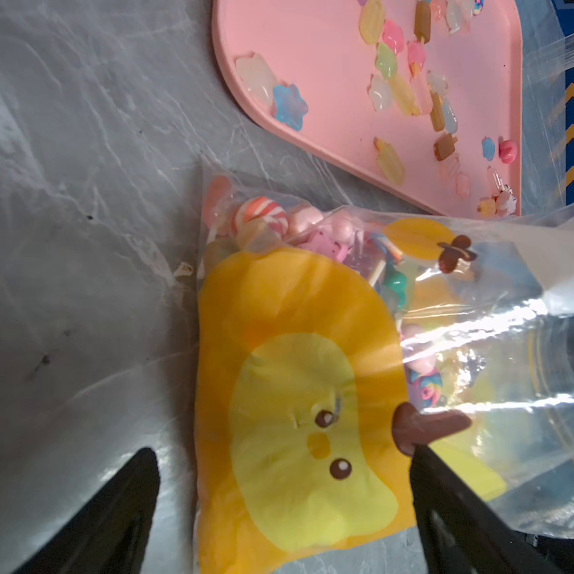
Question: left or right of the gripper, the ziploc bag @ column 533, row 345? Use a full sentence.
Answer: Horizontally, the ziploc bag @ column 533, row 345 is offset from the gripper to the right.

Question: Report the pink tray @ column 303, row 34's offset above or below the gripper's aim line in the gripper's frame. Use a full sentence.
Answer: The TCP, moving up or down in the gripper frame to center on the pink tray @ column 303, row 34, needs to go 0.12 m up.

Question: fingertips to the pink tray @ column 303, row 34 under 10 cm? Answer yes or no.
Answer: no

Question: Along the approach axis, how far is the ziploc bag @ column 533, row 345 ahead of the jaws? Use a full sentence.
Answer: The gripper's remaining advance to be level with the ziploc bag @ column 533, row 345 is 0.03 m.

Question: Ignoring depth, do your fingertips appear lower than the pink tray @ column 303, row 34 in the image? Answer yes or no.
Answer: Yes.

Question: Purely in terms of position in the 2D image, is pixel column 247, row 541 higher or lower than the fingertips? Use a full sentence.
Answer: Pixel column 247, row 541 is lower in the 2D image.

